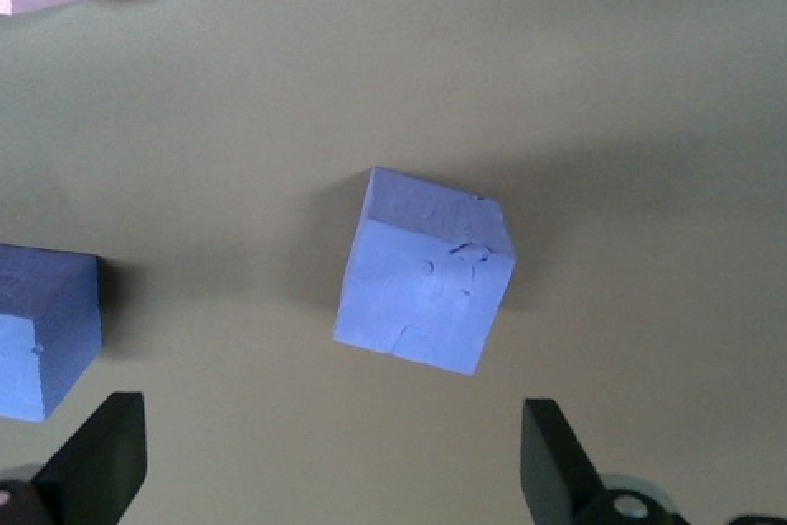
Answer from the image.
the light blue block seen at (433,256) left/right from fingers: Right 3.3 centimeters.
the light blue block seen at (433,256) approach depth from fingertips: 9.0 centimeters.
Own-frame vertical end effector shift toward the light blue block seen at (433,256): Up.
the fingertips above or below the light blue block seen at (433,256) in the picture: Below.
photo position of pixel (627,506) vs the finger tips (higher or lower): Lower.
